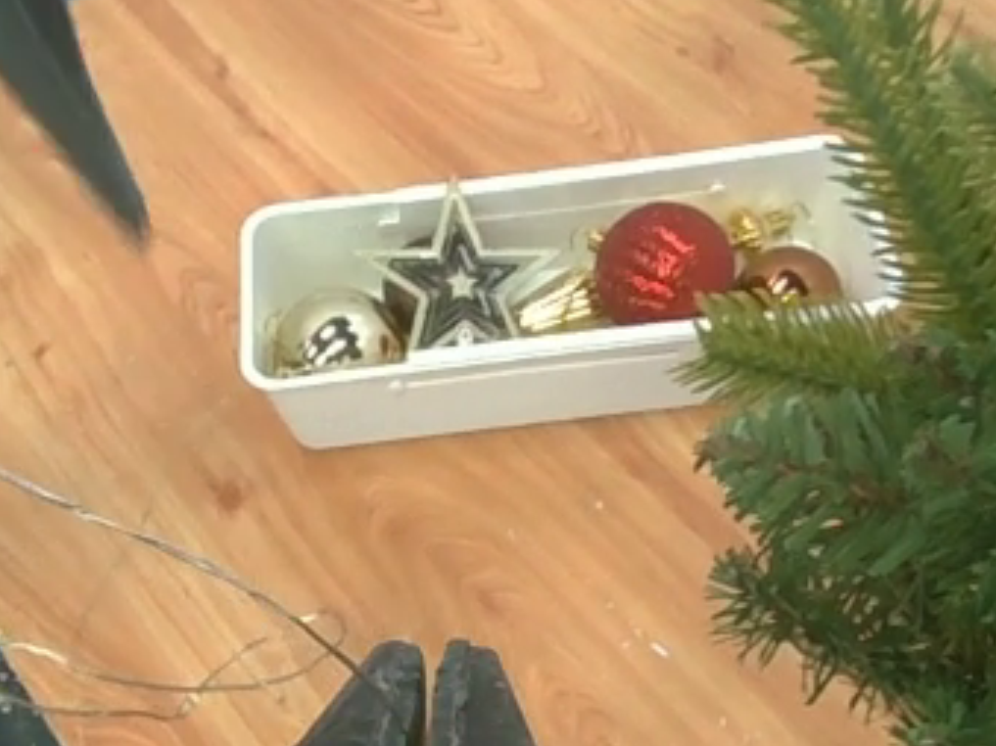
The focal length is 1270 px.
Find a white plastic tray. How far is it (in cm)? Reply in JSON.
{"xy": [527, 389], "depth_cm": 53.1}
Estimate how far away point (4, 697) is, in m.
0.523
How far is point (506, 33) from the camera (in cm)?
68.5
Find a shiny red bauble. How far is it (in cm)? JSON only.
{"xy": [665, 259], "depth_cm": 50.6}
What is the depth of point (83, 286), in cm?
62.5
